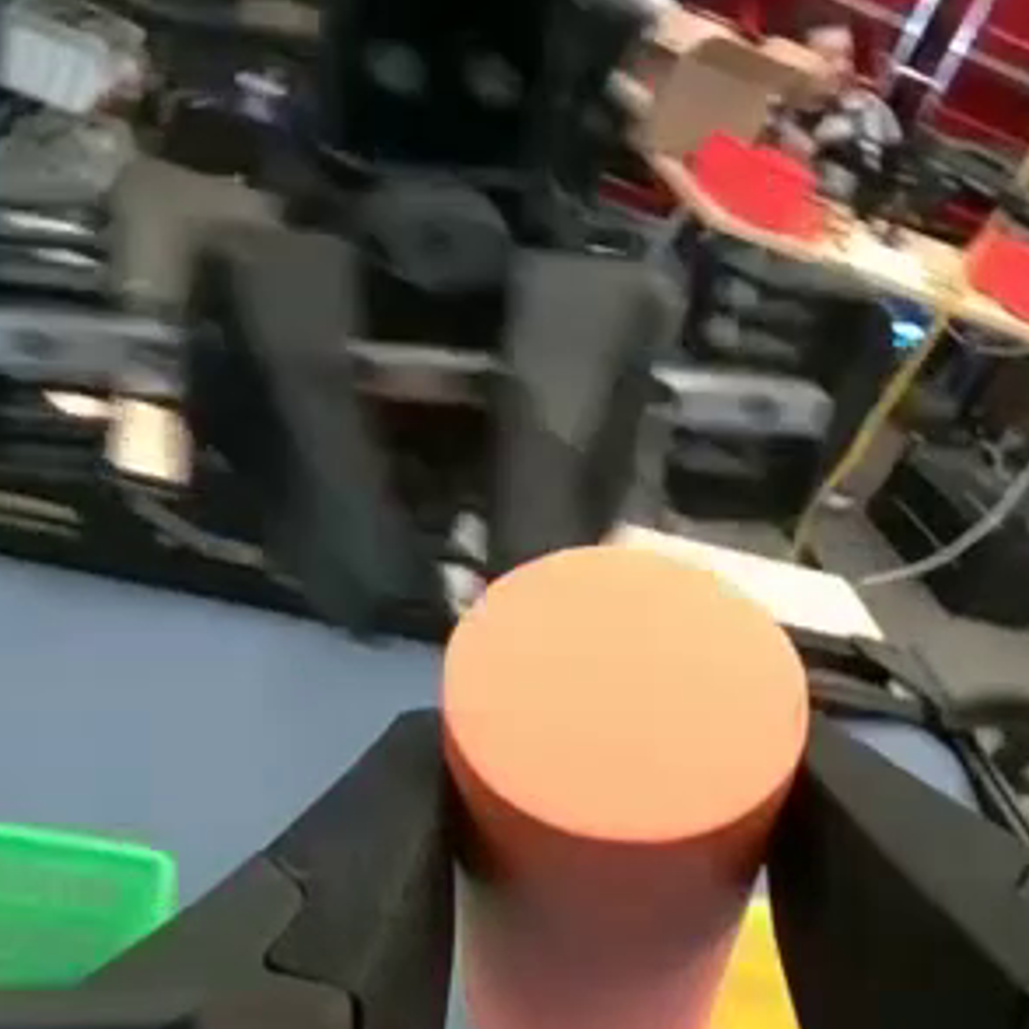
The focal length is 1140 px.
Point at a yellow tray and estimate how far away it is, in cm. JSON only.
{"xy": [754, 1016], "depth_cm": 45.5}
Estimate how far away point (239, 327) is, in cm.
18.4
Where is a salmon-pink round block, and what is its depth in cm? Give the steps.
Location: (621, 684)
Endpoints: (453, 770), (753, 877)
Span in the image = sqrt((753 - 453)^2 + (877 - 770)^2) = 319 px
Physical span: about 2.5 cm
Depth = focal length * physical span / span in the image = 1140 * 2.5 / 319 = 8.9 cm
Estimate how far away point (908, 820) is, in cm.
7.9
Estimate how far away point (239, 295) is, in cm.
18.5
